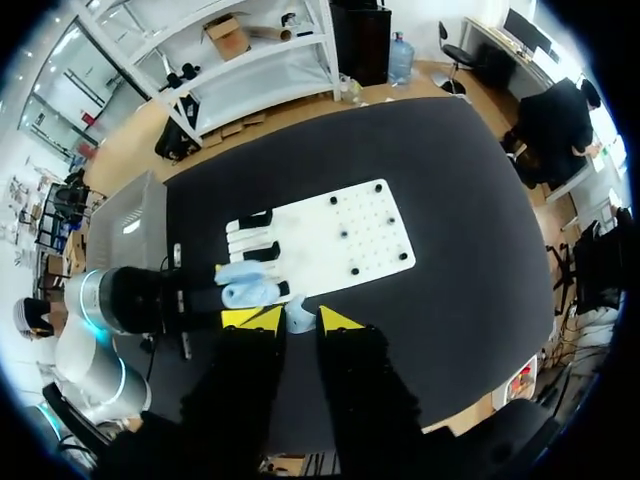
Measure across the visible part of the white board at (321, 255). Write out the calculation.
Physical size ≈ 15.6 cm
Edge pixels: (305, 200), (332, 291)
Size in pixels = √((332 - 305)² + (291 - 200)²) = 95 px
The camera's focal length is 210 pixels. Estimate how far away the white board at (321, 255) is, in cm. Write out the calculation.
Depth = focal length × physical size / size in pixels = 210 × 15.6 / 95 = 34.5 cm
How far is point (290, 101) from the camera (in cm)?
142.8
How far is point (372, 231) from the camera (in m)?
0.327
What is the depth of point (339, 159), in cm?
37.7
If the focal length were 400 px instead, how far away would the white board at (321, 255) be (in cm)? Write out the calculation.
Depth = focal length × physical size / size in pixels = 400 × 15.6 / 95 = 65.7 cm
